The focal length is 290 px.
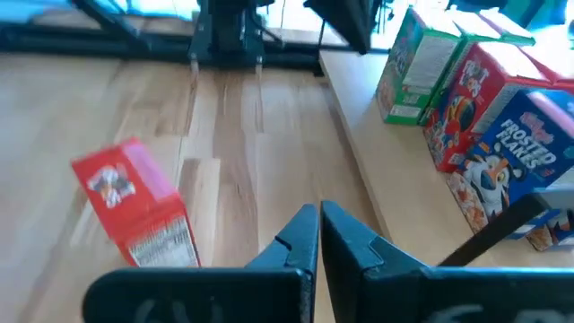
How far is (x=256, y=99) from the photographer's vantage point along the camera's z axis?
1.487ft

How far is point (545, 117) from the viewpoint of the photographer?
0.21 metres

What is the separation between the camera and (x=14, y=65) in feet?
1.42

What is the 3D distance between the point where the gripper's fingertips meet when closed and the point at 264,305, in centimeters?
7.5

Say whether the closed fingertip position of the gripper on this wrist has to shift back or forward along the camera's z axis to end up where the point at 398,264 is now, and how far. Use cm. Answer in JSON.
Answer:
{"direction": "back", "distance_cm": 4.9}

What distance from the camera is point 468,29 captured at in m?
0.30

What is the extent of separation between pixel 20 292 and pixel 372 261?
30.5 centimetres

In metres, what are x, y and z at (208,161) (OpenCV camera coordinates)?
(-0.102, 0.001, 0.354)

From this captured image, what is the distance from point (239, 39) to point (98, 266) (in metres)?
0.38

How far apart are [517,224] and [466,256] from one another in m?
0.04

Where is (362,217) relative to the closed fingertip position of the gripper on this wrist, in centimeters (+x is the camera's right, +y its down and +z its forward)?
(6.8, 4.5, 21.8)

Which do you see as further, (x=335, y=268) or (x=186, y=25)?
(x=186, y=25)

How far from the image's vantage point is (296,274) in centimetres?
3.5

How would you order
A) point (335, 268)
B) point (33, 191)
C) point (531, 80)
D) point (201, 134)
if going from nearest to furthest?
point (335, 268)
point (531, 80)
point (33, 191)
point (201, 134)

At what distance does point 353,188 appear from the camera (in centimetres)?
35.4

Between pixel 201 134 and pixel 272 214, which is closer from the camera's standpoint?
pixel 272 214

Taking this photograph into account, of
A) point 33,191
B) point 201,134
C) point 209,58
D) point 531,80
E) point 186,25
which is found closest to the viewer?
point 531,80

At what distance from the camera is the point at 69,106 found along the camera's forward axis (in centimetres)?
38.8

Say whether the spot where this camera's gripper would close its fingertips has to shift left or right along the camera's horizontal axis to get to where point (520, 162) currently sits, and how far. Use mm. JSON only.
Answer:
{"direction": "right", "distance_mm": 169}

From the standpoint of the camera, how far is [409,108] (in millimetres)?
356

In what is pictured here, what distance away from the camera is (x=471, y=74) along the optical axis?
282 millimetres

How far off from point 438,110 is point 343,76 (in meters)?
0.16

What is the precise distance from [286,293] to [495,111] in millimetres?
296

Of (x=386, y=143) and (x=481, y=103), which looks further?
(x=386, y=143)

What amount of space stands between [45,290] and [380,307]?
0.980 feet

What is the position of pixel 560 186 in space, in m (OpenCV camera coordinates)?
(0.191, 0.018, 0.206)

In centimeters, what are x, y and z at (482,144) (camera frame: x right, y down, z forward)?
(17.5, -1.6, 26.5)
